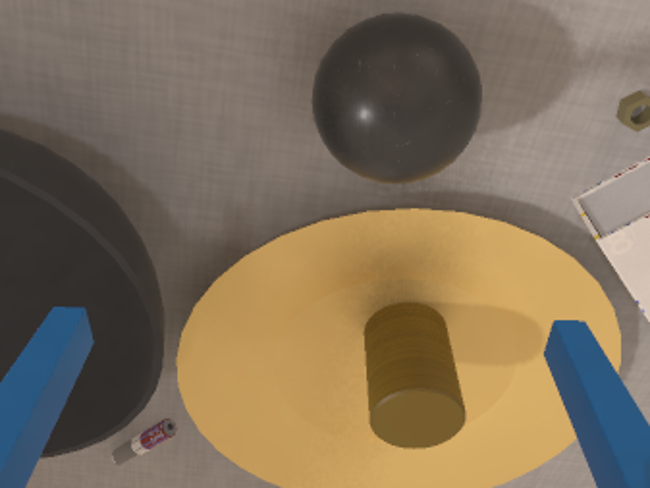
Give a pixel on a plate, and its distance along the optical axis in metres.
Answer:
[309, 363], 0.315 metres

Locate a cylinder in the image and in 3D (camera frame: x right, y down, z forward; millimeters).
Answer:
(411, 377), at (36, 54, 253)

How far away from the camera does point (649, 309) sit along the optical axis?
0.832ft

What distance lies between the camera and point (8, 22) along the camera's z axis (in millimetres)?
208

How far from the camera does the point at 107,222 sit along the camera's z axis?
197 mm

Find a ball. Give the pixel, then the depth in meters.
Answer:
(396, 99), 0.168 meters

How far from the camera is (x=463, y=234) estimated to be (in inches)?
9.85

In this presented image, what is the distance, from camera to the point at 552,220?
0.859 ft

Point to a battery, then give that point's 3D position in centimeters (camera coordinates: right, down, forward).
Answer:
(143, 442), at (-10.3, 11.1, 35.0)

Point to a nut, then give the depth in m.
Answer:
(645, 116), 0.226 m

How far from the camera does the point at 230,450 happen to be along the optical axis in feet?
1.134

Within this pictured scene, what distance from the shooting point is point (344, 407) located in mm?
338

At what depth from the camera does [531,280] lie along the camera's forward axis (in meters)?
0.268

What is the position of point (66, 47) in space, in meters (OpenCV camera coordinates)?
(-0.096, -0.073, 0.213)

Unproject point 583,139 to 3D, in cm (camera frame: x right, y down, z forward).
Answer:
(10.5, -4.2, 23.6)
